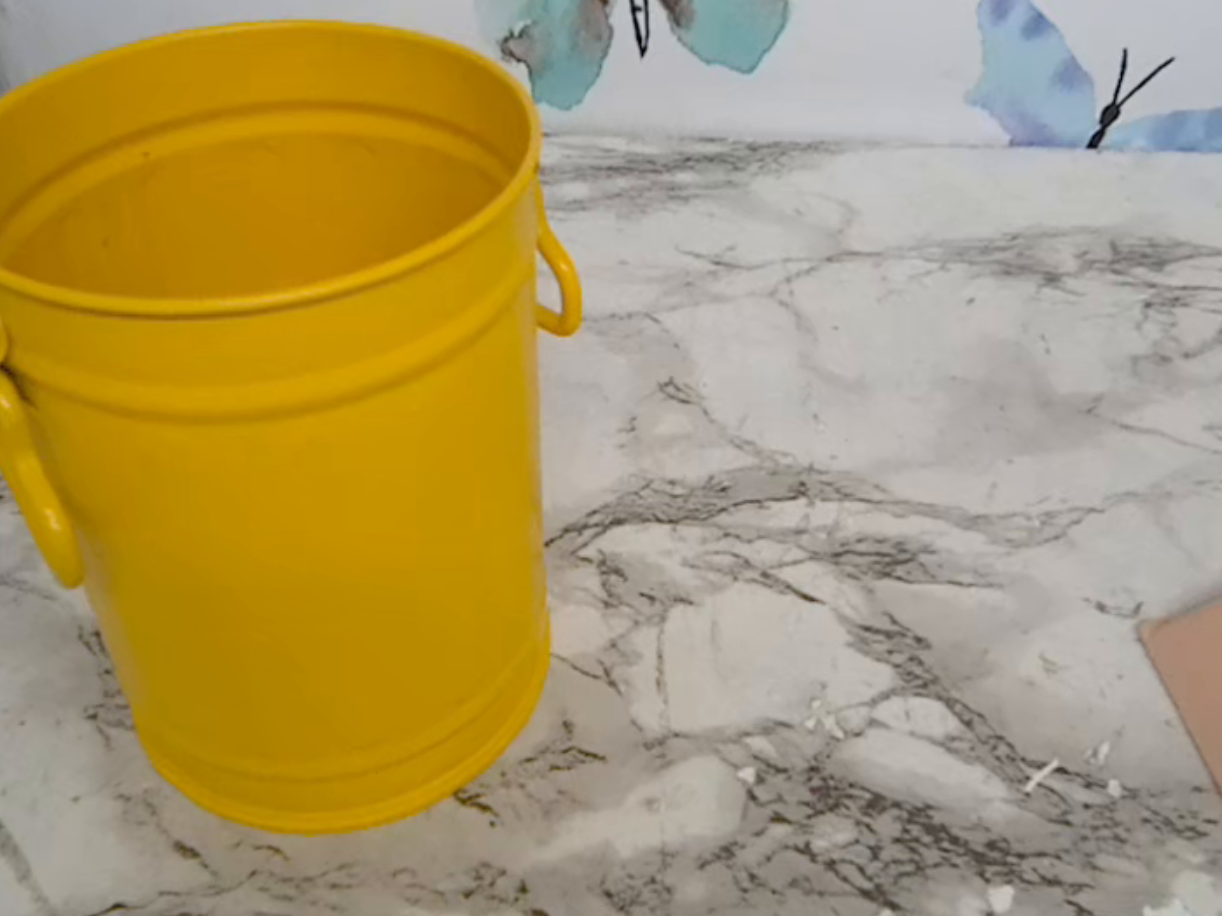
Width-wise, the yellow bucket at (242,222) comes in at 85 mm.
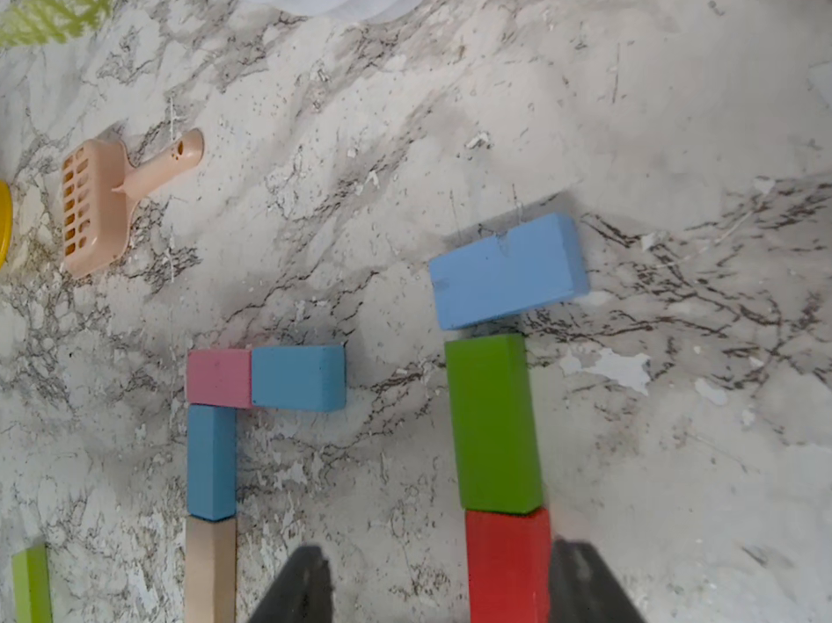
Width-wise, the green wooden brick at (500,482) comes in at 32 mm.
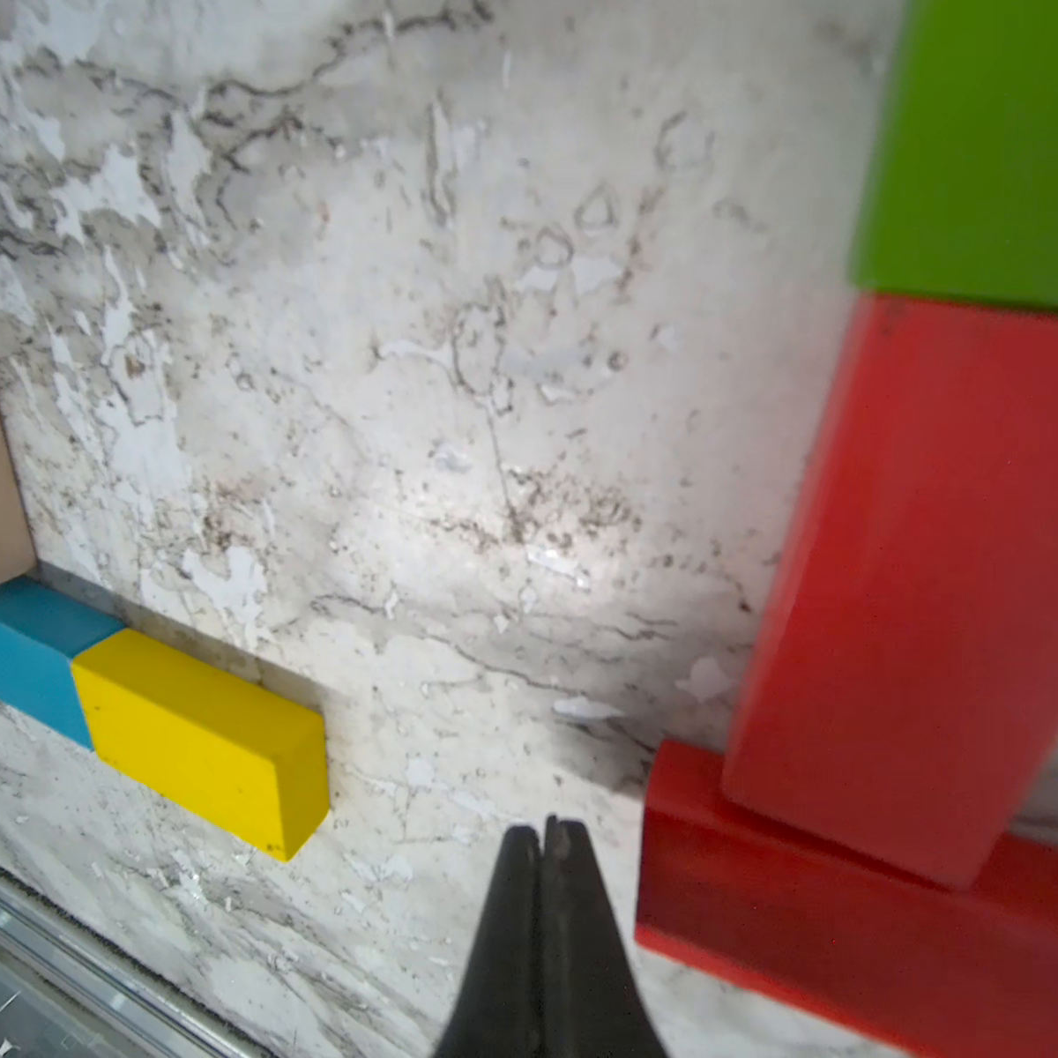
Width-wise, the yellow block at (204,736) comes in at 33 mm.
